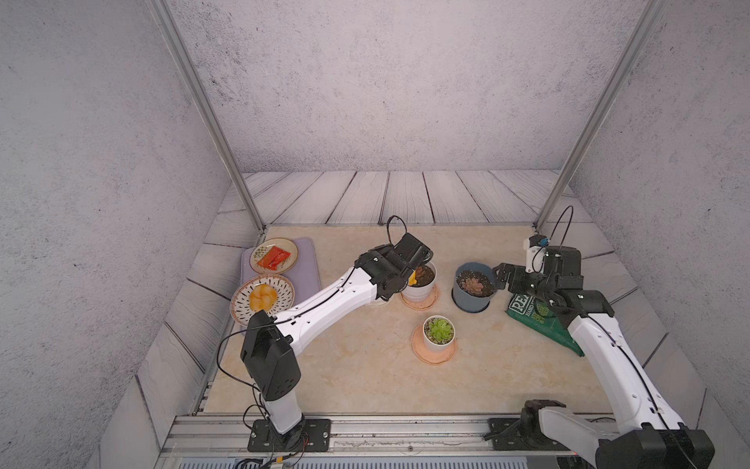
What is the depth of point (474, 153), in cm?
102.7
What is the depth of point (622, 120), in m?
0.832
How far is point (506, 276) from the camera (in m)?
0.715
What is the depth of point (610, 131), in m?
0.882
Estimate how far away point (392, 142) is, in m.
0.999
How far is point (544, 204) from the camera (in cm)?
118.6
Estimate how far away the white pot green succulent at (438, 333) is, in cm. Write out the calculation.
Edges: (422, 333), (455, 333)
Actual size: about 9.3 cm
Size in the image = 455 - 422 = 33 px
Focal length: about 290 px
Depth = focal length * actual size / size in the image = 290 * 9.3 / 33 = 81.7 cm
